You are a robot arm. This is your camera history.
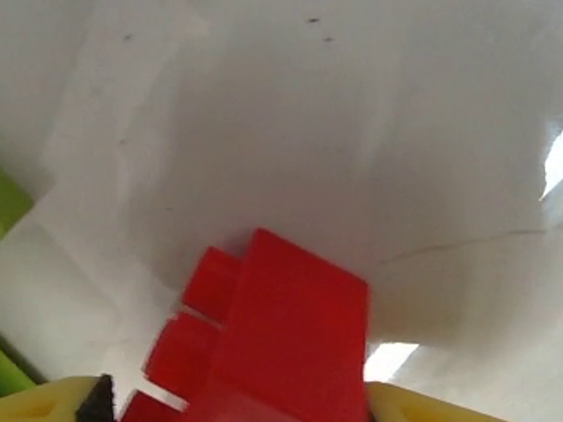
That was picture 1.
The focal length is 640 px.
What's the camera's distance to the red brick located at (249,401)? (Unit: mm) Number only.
74
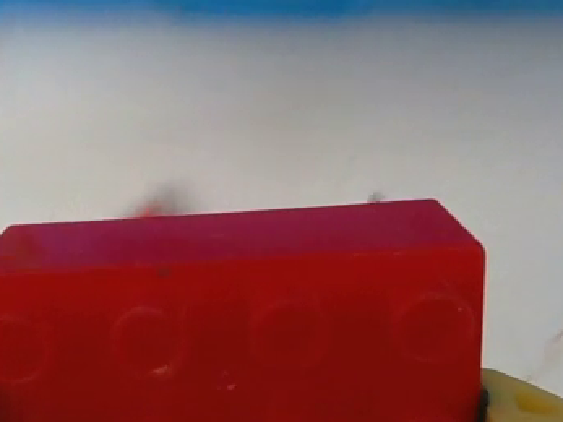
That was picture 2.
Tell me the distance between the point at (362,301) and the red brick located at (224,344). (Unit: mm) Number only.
17
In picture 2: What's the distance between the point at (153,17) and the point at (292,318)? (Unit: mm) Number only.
225
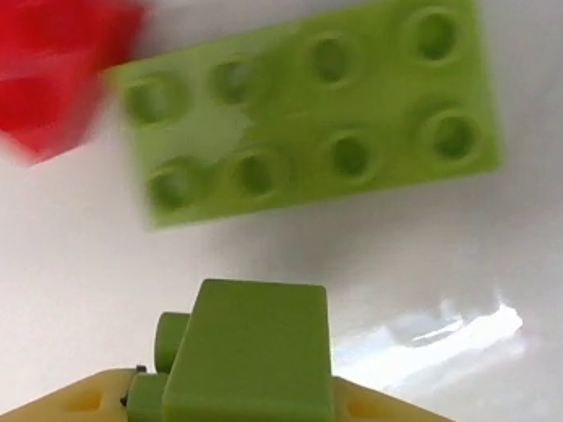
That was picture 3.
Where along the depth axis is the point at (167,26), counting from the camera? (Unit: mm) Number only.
118
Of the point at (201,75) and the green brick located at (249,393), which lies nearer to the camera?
green brick located at (249,393)
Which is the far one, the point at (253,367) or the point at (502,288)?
point at (502,288)
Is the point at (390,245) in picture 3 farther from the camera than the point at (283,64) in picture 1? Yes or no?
Yes
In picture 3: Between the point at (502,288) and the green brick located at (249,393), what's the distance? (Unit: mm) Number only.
71
